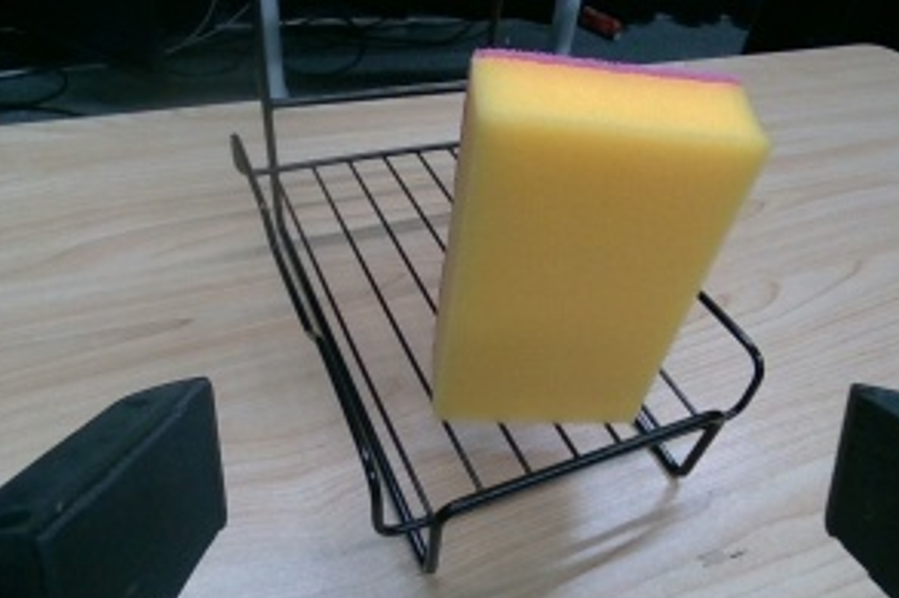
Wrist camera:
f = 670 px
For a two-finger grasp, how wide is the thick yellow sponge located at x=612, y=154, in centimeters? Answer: Around 6.9 centimeters.
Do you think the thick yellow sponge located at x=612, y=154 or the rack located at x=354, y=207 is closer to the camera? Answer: The thick yellow sponge.
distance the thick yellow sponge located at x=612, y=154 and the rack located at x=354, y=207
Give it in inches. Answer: Around 8.7 inches.
